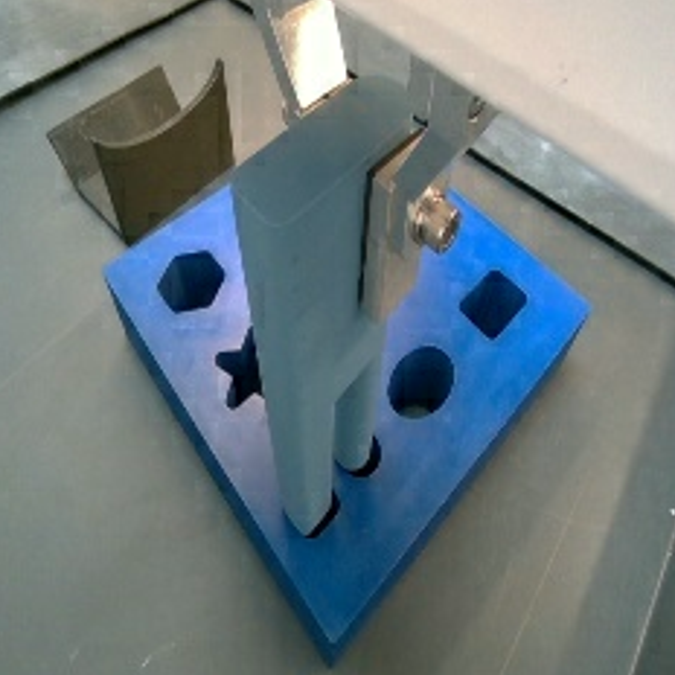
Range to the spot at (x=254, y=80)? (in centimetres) 50.9 centimetres from the camera.
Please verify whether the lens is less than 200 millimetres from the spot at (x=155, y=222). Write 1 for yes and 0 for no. 0
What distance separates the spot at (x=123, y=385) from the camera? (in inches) 12.3 inches.
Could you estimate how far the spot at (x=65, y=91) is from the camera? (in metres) That's 0.485 metres.
